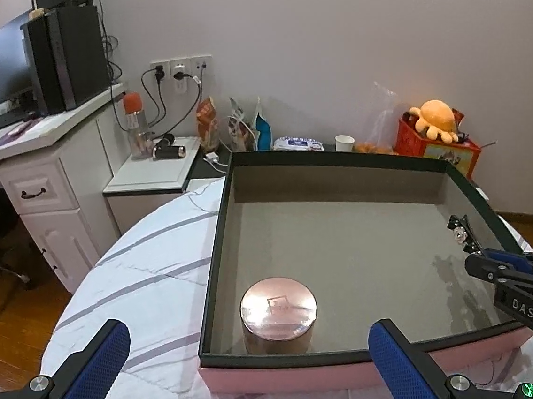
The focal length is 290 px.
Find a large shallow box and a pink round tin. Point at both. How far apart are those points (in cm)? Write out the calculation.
Large shallow box: at (347, 160), depth ≈ 31.1 cm
Pink round tin: at (279, 321), depth ≈ 16.0 cm
Gap in the image plane ≈ 16.8 cm
Depth gap = 31.1 - 16.0 = 15.1 cm
Straight-line distance = sqrt(gap in the image plane^2 + depth gap^2) = sqrt(16.8^2 + 15.1^2) = 22.6 cm
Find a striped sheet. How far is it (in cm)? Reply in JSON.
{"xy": [141, 267], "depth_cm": 26.5}
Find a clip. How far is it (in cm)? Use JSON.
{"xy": [459, 235], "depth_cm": 21.7}
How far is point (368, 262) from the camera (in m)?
0.26
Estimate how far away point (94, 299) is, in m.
0.24
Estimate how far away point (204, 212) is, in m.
0.32
